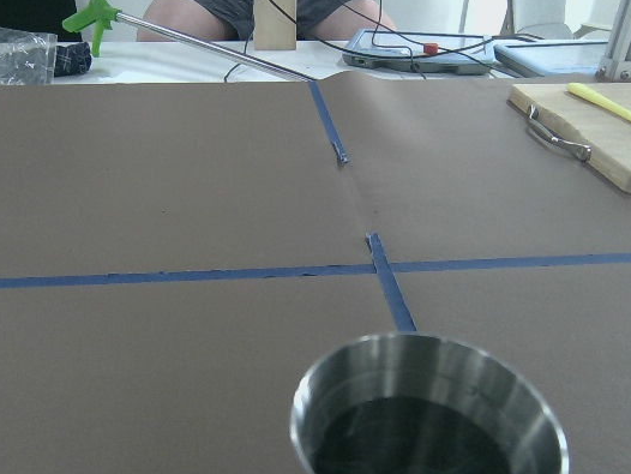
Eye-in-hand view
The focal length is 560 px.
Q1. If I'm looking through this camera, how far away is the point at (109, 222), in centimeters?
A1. 38.6

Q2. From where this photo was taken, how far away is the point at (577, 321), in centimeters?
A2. 30.9

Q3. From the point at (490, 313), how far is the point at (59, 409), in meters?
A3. 0.225

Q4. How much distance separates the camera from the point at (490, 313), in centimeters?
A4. 31.2

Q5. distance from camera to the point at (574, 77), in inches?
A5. 28.5

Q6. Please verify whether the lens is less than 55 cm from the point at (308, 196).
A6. yes

